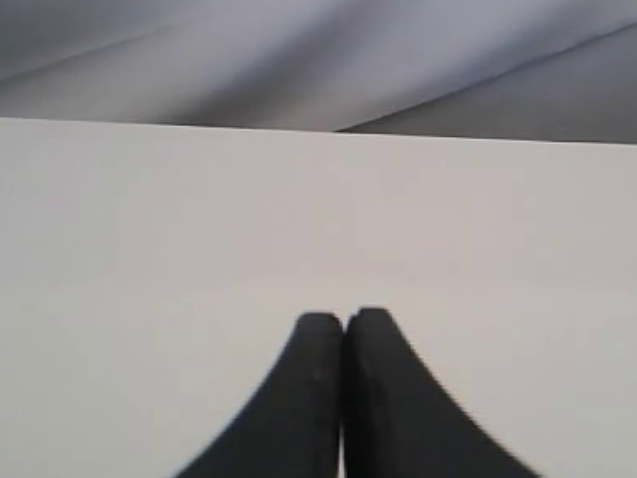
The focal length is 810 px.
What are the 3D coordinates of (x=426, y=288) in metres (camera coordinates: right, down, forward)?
(0.066, 0.030, 0.498)

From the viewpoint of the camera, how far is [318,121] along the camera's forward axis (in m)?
0.969

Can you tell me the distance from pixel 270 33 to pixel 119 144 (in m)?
0.294

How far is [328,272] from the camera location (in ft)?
1.692

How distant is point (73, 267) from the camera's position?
0.523 m

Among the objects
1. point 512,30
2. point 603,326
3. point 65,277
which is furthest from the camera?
point 512,30

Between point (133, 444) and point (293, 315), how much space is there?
123mm

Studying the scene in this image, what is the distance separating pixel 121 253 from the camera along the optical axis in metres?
0.537

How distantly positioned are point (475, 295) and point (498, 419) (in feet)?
0.350

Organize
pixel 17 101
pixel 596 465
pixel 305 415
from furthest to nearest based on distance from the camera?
pixel 17 101 > pixel 596 465 > pixel 305 415

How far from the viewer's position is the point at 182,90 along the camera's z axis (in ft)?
3.135

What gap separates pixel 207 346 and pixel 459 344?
0.452 feet

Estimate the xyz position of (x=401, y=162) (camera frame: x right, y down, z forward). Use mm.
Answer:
(67, -62, 657)

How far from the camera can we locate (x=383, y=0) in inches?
34.99

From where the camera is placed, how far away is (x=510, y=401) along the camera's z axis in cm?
41.2

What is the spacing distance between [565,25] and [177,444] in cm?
69.4

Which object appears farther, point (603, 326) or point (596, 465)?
point (603, 326)

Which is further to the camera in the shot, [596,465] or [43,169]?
[43,169]

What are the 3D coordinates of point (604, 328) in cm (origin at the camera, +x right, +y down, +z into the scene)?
(16.1, 5.0, 46.2)

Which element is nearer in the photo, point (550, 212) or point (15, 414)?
point (15, 414)

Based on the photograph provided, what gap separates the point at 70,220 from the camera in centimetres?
57.4

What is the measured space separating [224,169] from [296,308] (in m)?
0.202

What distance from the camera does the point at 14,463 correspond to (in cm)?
38.0
